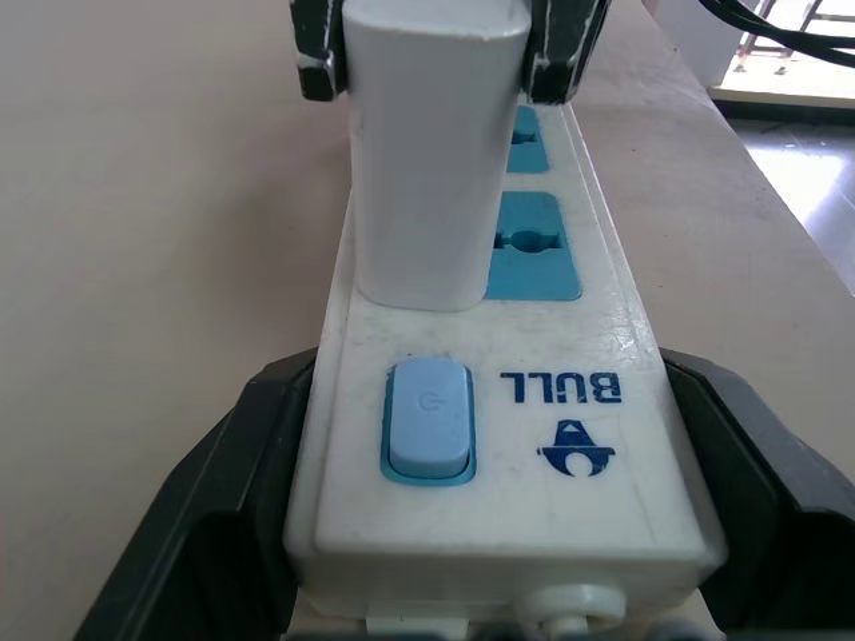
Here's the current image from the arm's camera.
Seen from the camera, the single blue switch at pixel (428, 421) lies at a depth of 7.4cm.
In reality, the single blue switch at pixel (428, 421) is 1.3cm wide.
